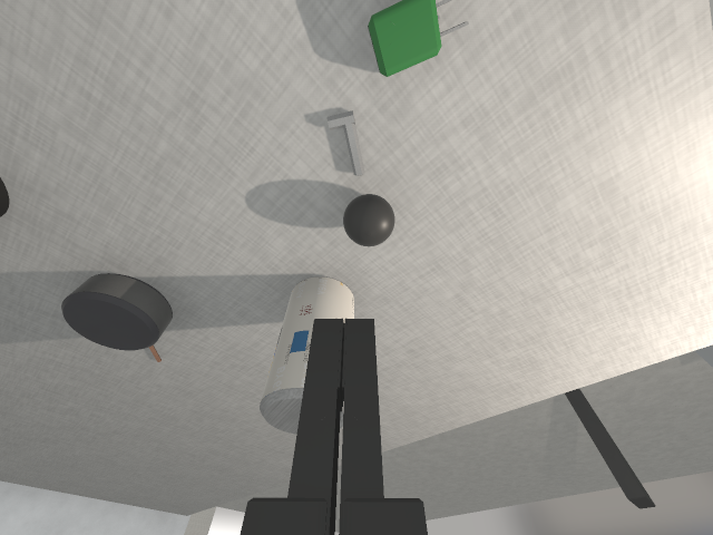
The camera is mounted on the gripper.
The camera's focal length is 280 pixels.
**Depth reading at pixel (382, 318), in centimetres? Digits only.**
31.1

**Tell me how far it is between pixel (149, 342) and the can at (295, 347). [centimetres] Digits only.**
18.7

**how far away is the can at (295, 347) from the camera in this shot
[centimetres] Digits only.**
20.6

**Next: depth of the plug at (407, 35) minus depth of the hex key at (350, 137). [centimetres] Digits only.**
-4.2

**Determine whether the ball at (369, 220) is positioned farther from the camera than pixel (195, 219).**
no

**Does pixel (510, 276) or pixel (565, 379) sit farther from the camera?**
pixel (565, 379)

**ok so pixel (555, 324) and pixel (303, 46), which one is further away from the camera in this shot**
pixel (555, 324)

